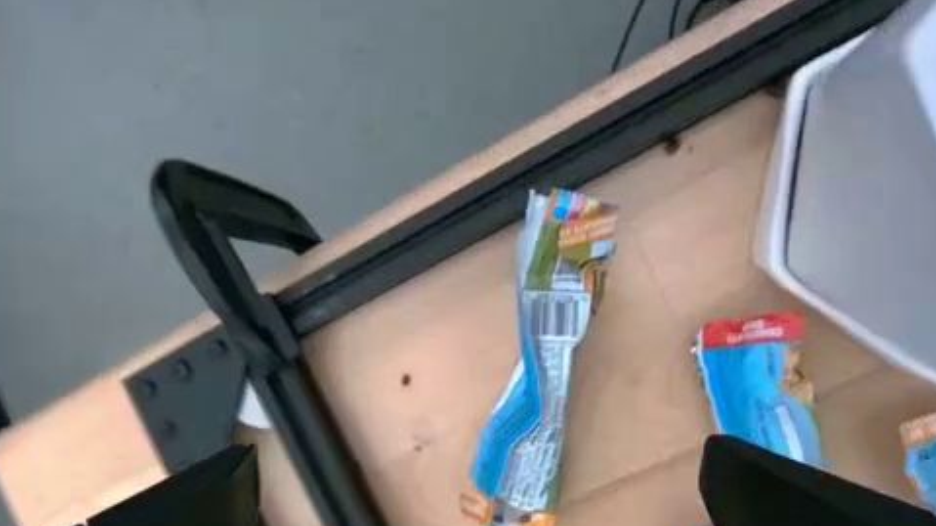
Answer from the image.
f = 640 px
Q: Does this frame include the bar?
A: yes
